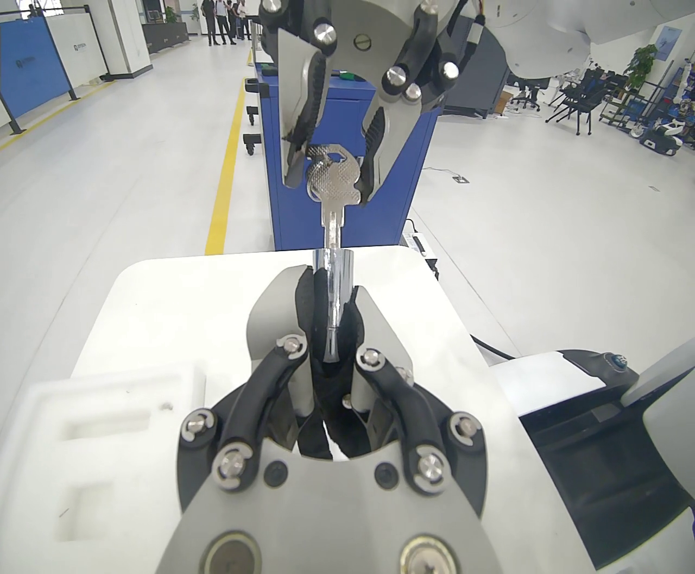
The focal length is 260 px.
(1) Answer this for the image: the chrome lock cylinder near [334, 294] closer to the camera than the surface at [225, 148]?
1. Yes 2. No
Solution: 1
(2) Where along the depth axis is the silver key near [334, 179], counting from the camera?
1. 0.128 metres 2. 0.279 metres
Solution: 1
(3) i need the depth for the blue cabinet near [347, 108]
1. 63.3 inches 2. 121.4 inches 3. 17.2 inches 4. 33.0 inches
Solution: 4
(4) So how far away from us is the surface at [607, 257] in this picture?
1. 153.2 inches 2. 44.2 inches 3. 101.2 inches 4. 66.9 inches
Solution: 4
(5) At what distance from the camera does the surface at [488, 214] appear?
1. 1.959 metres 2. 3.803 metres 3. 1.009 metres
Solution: 1
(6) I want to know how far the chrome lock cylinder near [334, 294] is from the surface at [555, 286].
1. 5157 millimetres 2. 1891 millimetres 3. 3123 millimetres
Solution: 2
